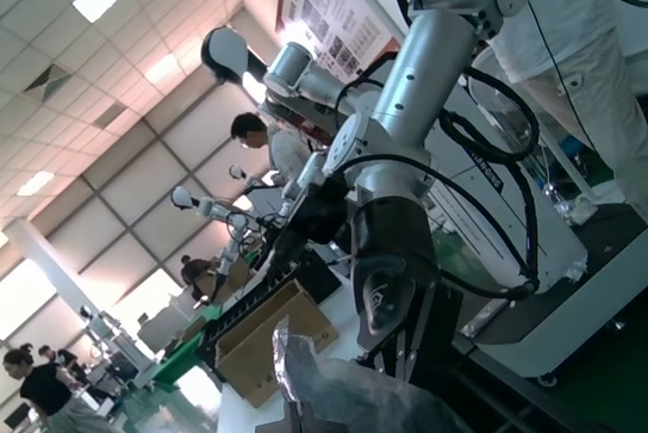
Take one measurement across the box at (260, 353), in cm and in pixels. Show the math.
Actual size ≈ 30.8 cm
Endpoints: (228, 382), (316, 304)
Size in pixels = √((316 - 228)² + (382 - 304)²) = 118 px
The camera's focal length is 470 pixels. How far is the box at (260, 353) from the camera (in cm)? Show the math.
Depth = focal length × actual size / size in pixels = 470 × 30.8 / 118 = 122.7 cm
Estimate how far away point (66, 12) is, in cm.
407.2
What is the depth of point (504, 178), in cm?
149.5
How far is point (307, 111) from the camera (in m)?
1.474
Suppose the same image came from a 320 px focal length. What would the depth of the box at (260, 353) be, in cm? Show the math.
Depth = focal length × actual size / size in pixels = 320 × 30.8 / 118 = 83.5 cm
